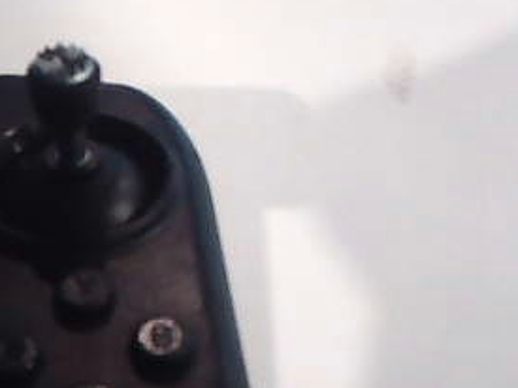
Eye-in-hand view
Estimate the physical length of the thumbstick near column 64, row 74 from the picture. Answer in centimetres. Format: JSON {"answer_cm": 1.7}
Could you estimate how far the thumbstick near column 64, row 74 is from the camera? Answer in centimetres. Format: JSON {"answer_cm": 10.7}
